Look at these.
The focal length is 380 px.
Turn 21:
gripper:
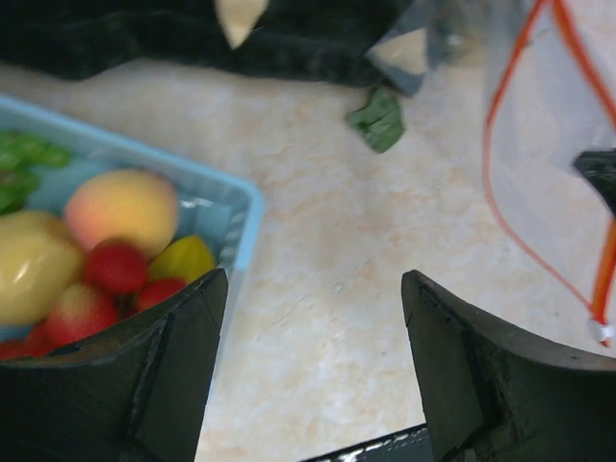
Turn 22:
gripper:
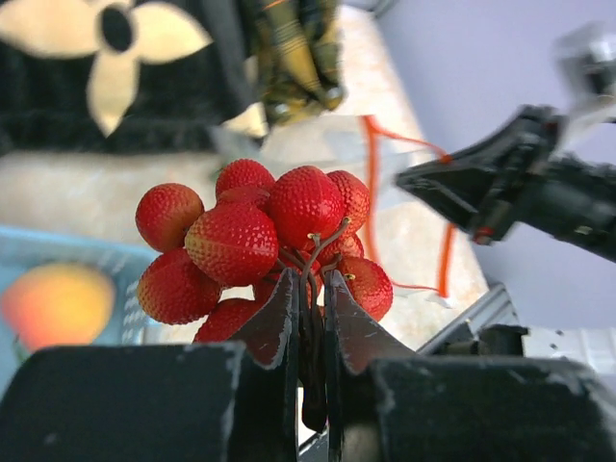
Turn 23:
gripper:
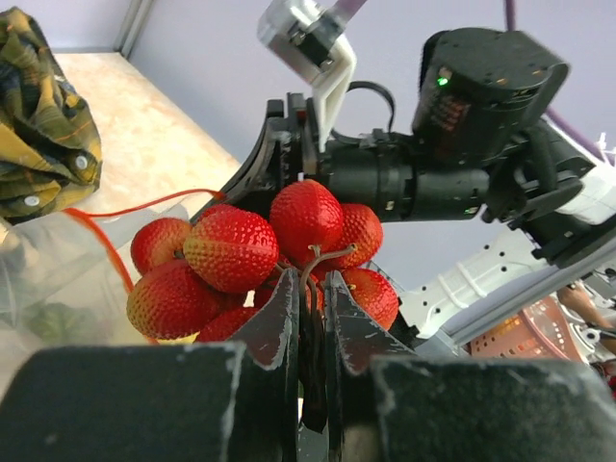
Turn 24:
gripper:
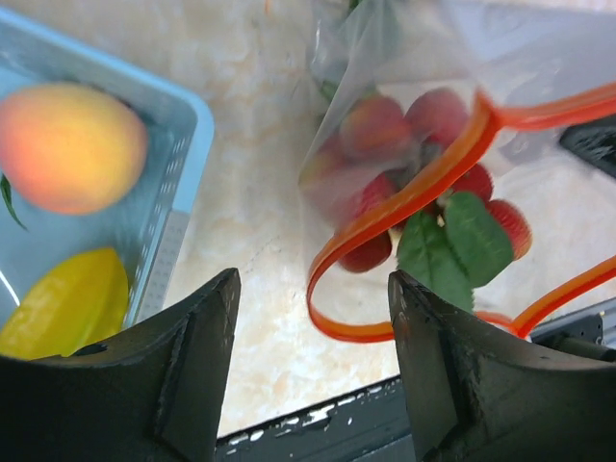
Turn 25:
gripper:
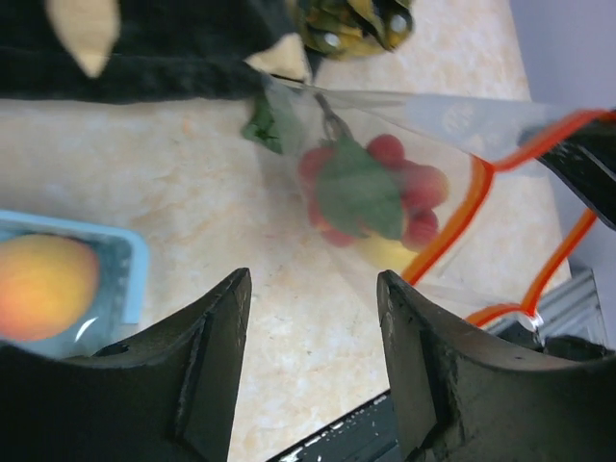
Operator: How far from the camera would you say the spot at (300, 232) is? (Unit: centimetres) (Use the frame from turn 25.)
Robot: Close to 42.5 cm.
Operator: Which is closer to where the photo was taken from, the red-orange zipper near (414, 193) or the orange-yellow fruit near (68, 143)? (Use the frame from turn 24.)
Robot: The red-orange zipper is closest.
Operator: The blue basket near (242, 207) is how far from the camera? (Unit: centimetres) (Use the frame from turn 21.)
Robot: Somewhere near 30.8 cm.
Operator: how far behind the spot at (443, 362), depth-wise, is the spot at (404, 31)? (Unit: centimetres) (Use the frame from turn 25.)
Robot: Roughly 24.0 cm.
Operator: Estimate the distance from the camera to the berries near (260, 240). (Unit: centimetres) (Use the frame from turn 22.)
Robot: I'd say 14.9 cm.
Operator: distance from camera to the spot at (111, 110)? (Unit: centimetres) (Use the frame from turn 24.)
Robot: 21.2 cm.
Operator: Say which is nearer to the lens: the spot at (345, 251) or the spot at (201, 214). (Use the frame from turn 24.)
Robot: The spot at (345, 251) sits closer.
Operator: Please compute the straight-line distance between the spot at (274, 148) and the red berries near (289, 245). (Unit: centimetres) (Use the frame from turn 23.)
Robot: Roughly 7.1 cm in a straight line.
